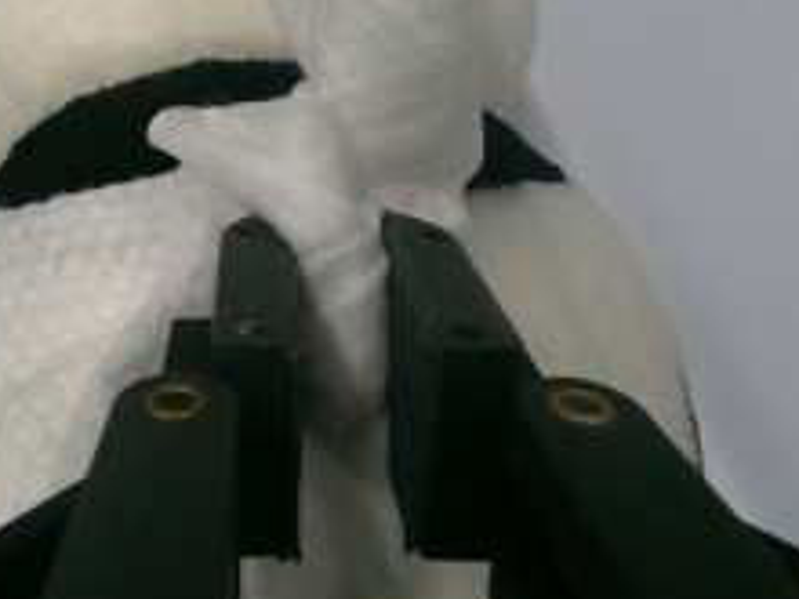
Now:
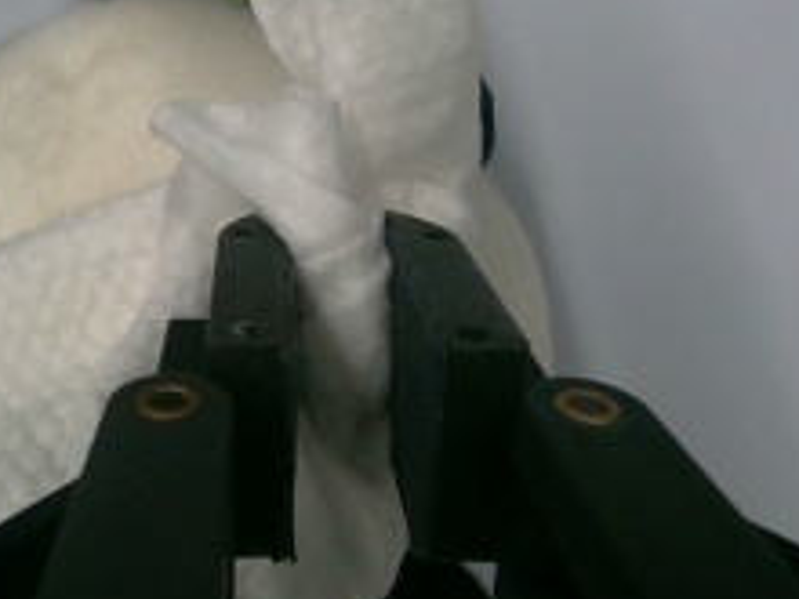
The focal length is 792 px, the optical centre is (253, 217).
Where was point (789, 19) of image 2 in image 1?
out of view
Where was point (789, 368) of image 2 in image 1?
[698, 110]
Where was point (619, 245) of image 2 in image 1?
[548, 35]
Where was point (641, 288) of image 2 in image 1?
[571, 65]
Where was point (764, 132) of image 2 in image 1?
out of view
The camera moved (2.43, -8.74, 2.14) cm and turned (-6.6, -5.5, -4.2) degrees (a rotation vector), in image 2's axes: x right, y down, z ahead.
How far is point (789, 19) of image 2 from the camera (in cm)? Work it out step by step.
Same point in image 1: out of view, so can't triangulate
Depth ≈ 22.6 cm
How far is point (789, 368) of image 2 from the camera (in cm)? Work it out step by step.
Same point in image 1: (698, 110)
Lens distortion: small
With the camera's turn undone = (698, 110) rotated by (6.6, 5.5, 4.2) degrees = (826, 44)
Shift in y = 44 − 368 = -324 px
Pixels from centre = 44 − 217 = -173 px
Depth = (focal length × move down − pixels from centre × move ahead) / shift = (792 × (-8.74) − (-173) × 2.14) / (-324) = (-6922.08 − (-370.22)) / (-324) = -6551.86 / (-324) = 20.2 cm
